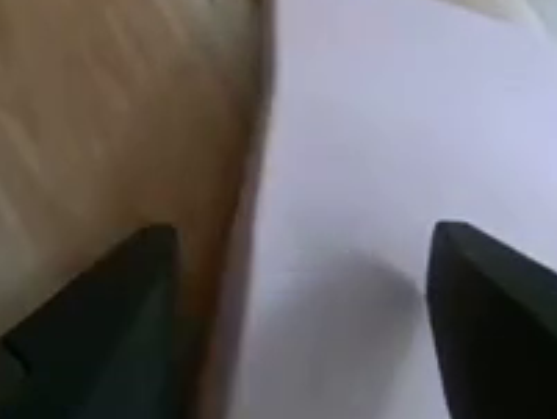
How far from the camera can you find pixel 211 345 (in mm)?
112

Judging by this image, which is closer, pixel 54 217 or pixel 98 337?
pixel 98 337

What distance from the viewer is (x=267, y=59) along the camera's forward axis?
12.2 centimetres

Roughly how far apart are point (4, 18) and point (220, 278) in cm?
4.3

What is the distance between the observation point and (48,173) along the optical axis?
4.26 inches

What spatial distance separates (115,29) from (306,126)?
28mm

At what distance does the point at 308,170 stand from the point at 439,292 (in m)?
0.025

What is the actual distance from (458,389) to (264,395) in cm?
2.4

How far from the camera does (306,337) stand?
0.377 feet

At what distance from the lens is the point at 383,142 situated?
0.412ft

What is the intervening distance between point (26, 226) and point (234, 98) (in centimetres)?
3.3

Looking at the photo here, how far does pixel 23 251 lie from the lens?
0.345 feet

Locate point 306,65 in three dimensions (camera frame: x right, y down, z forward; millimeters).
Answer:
(4, -20, 122)

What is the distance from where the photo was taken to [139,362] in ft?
0.261

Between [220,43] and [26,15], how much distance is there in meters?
0.026

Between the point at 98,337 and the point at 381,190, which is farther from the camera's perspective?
the point at 381,190

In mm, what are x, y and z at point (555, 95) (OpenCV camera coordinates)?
(43, -18, 142)

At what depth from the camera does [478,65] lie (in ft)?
0.448

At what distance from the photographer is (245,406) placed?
0.109 meters

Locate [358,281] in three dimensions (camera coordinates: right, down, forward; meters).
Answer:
(0.010, 0.009, 0.120)
